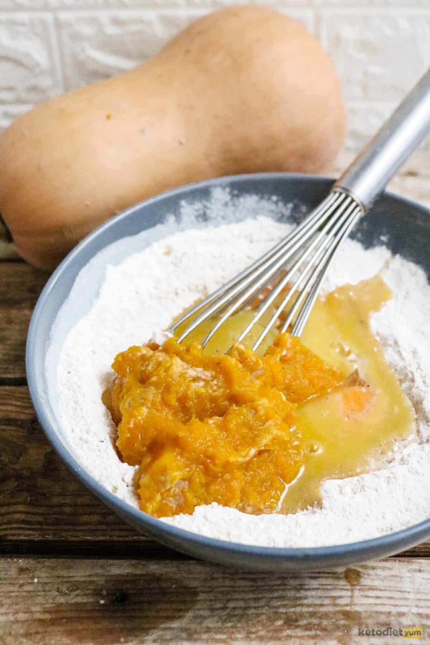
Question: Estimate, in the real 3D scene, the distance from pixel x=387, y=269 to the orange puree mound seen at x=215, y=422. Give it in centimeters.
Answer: I get 17.9 centimeters.

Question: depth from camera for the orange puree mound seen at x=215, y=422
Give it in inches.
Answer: 19.1 inches from the camera.

